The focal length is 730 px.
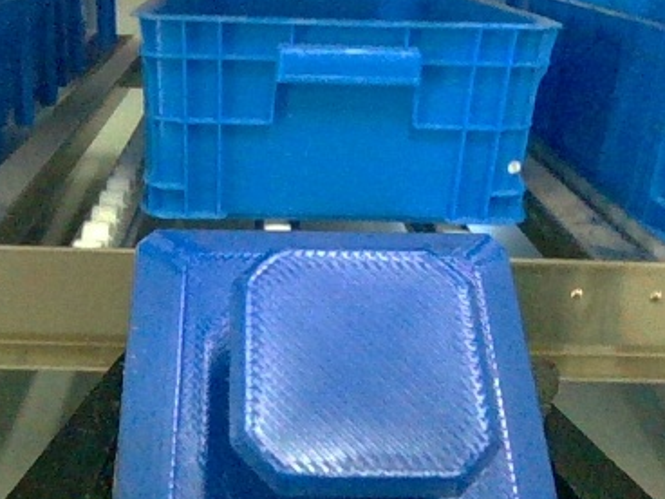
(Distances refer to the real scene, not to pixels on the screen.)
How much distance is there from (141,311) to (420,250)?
0.091ft

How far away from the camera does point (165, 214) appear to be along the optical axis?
0.580 metres

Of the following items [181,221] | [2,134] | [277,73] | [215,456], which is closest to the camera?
[215,456]

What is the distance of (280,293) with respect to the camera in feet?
0.216

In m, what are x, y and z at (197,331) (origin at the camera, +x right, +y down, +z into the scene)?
(-0.013, 0.008, 0.070)

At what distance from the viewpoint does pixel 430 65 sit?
0.554 metres

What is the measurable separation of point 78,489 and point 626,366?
56.7cm

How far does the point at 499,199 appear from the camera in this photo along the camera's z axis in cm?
61.4

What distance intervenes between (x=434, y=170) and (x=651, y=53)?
21.3 cm

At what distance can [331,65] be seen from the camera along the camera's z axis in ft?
1.736

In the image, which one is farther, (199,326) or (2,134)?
(2,134)

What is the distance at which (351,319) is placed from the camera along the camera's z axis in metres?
0.067

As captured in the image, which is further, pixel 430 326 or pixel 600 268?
pixel 600 268

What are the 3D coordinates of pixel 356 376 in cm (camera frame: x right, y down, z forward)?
(0.2, 1.1, 6.4)

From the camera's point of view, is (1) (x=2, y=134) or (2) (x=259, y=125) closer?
(2) (x=259, y=125)

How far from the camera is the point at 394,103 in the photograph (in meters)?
0.565

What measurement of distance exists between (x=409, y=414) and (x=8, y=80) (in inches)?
29.99

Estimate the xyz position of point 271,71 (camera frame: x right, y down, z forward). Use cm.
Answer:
(-4.6, -13.4, 54.3)

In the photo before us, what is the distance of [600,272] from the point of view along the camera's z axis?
54.1cm

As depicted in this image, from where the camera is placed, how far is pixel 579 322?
55.6 centimetres

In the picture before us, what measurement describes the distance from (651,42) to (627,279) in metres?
0.220

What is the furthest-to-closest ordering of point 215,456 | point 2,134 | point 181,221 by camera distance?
point 2,134 → point 181,221 → point 215,456

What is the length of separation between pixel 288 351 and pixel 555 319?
1.699ft
